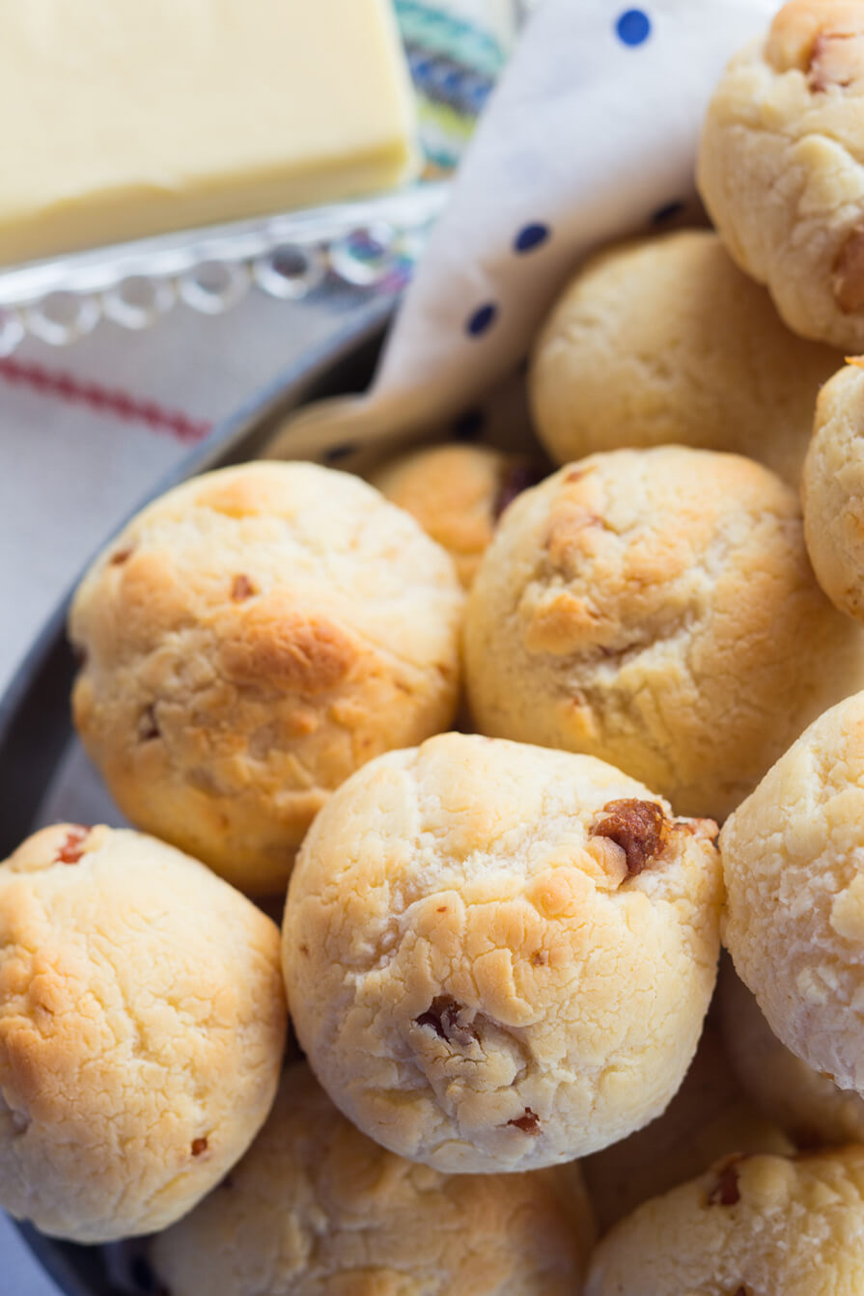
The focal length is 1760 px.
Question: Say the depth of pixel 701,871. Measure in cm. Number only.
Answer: 20.8

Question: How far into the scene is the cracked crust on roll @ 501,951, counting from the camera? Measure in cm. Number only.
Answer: 19.9

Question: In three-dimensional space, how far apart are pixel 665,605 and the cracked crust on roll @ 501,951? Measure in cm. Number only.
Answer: 5.3

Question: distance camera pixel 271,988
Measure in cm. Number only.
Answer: 22.8

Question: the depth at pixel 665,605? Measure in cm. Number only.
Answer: 22.6

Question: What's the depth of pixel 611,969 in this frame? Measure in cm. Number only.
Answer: 19.9

